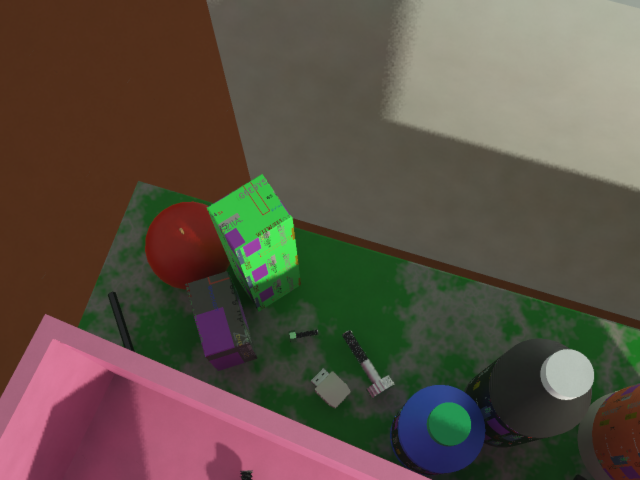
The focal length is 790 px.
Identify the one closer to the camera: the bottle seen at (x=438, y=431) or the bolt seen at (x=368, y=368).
the bottle
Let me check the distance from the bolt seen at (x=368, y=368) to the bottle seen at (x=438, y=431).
13.8 cm
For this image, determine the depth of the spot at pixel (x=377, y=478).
51.6 cm
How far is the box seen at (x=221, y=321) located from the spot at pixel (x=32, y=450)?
17.0 cm
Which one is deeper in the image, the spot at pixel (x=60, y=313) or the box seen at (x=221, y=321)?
the spot at pixel (x=60, y=313)
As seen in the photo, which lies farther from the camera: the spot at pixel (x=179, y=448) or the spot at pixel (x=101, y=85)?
the spot at pixel (x=101, y=85)
